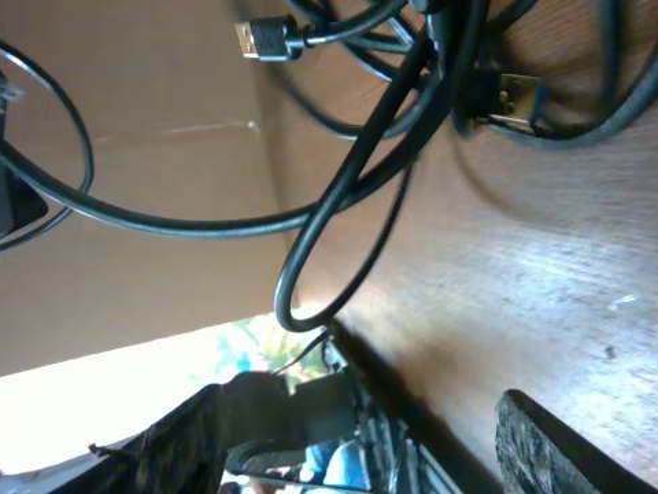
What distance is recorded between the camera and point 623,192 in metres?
0.135

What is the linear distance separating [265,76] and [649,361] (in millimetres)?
727

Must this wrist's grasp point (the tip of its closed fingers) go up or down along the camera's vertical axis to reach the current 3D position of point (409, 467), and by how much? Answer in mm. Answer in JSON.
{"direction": "down", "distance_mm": 138}

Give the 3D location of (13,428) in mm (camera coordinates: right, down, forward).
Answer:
(-1047, 605, 1564)

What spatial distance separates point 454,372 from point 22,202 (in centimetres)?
25.0

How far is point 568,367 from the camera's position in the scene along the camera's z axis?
177 millimetres

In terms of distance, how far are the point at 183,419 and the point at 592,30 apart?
0.156 metres

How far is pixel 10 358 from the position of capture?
84.7 centimetres

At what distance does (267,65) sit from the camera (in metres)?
0.702

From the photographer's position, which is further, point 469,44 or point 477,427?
point 477,427

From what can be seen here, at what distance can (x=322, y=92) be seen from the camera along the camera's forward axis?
44.3 cm

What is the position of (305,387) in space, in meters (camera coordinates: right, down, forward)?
(-0.023, 0.140, 0.446)

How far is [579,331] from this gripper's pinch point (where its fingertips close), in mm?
116

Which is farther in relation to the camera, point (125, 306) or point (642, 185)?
point (125, 306)

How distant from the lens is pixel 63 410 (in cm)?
161.1

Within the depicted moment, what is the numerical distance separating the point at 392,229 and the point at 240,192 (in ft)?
2.202

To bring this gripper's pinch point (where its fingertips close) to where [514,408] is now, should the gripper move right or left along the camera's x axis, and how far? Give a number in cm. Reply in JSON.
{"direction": "right", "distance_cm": 2.7}

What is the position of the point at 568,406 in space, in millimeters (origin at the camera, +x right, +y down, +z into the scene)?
(103, 69, 182)

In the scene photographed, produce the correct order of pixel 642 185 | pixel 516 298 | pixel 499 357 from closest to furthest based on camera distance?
pixel 642 185
pixel 516 298
pixel 499 357

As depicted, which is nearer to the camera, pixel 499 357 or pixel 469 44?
pixel 469 44

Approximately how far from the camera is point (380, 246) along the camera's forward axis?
1.210ft

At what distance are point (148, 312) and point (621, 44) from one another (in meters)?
0.926

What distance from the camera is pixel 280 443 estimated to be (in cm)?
40.2

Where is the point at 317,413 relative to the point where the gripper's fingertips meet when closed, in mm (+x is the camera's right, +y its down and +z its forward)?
(-18, 124, 332)

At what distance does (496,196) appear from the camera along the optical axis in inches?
7.89

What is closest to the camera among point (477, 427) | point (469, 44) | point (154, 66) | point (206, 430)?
point (206, 430)

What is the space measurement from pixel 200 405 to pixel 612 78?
0.477 feet
